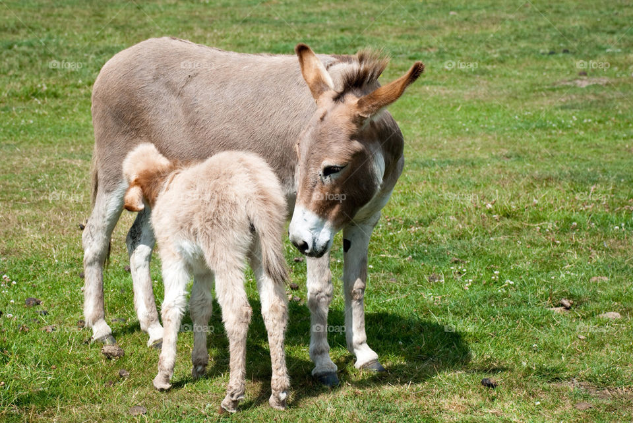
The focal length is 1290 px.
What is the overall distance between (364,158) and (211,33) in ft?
116

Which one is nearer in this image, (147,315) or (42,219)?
(147,315)

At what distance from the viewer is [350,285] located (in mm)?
10687

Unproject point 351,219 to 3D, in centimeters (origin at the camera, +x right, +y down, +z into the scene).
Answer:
(25, 5, 931)

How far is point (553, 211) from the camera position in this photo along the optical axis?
1658 centimetres

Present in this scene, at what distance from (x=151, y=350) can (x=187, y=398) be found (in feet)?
5.69

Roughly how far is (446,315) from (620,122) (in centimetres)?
1885

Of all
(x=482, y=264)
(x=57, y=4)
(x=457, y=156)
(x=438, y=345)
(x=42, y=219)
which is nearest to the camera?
(x=438, y=345)

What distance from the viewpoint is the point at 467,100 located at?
3441cm

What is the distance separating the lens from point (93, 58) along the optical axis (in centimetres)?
3753

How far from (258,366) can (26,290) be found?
332 cm

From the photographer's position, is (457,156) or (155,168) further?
(457,156)

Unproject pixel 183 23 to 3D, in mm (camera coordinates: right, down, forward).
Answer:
(-4762, -6747, 46375)

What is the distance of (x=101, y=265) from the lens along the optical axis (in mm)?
11742

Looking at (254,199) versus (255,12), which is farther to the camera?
(255,12)

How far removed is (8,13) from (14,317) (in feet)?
118

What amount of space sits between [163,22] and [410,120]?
58.3 feet

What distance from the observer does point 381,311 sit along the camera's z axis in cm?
1218

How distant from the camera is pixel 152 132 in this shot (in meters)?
11.4

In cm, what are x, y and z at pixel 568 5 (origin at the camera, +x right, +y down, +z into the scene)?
(1039, -849, 5331)

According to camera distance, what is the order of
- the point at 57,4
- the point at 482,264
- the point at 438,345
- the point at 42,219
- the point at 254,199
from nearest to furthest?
the point at 254,199
the point at 438,345
the point at 482,264
the point at 42,219
the point at 57,4

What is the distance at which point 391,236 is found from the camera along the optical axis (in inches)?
613

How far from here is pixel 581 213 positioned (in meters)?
16.5
